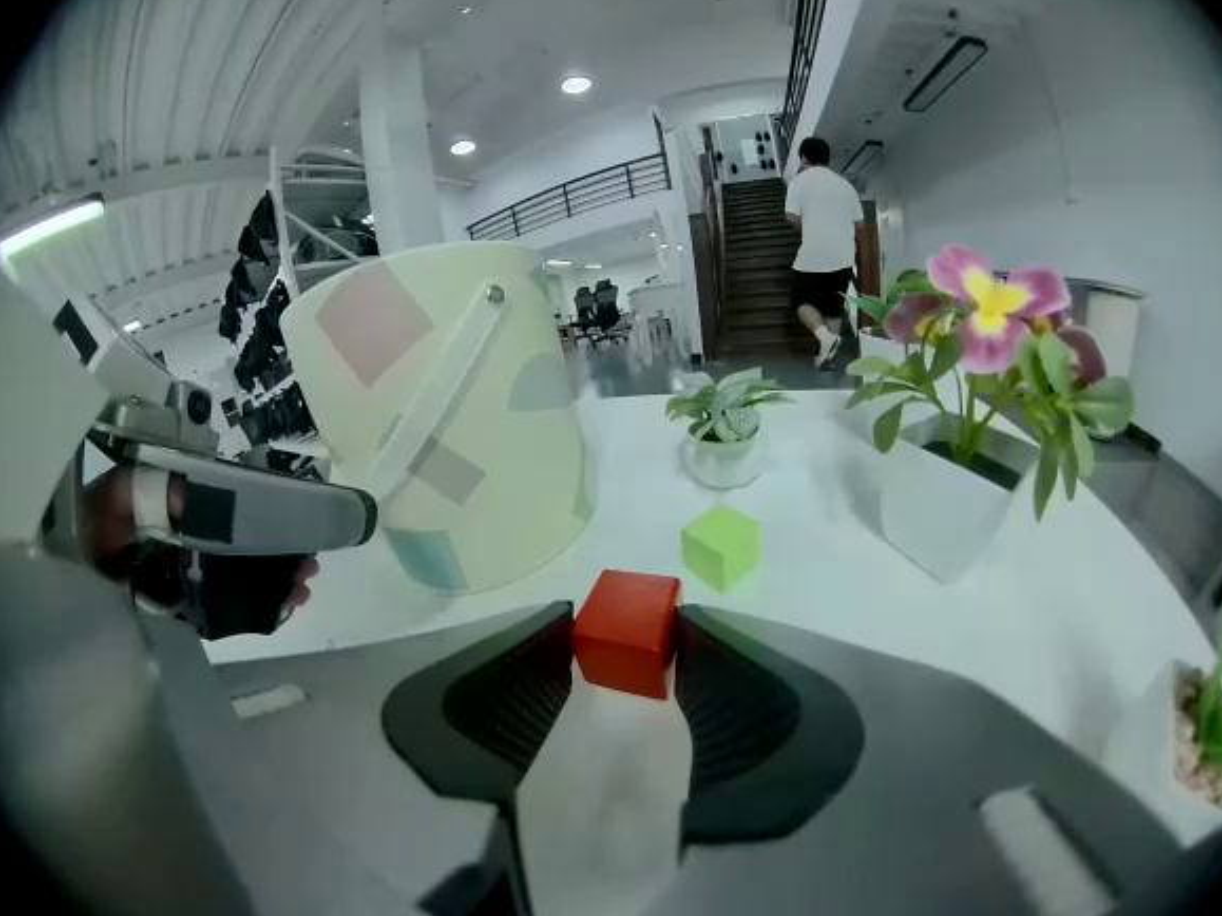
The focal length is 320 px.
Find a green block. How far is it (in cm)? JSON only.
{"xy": [720, 547], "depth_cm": 14.3}
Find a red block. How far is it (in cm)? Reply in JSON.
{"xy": [629, 627], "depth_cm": 9.5}
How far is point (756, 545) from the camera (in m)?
0.154
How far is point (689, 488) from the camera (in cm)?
23.9
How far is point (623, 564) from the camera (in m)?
0.182
